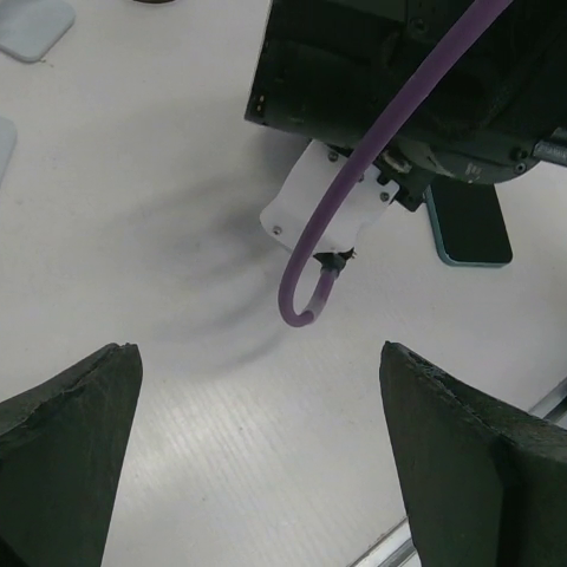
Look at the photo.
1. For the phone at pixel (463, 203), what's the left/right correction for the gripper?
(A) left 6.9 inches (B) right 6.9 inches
(B)
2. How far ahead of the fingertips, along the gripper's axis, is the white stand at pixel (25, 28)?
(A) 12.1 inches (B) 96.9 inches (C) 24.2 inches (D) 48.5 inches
(A)
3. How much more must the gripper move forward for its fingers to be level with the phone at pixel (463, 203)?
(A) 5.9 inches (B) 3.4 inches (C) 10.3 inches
(C)
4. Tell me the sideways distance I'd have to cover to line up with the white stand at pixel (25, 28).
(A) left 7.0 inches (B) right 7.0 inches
(A)
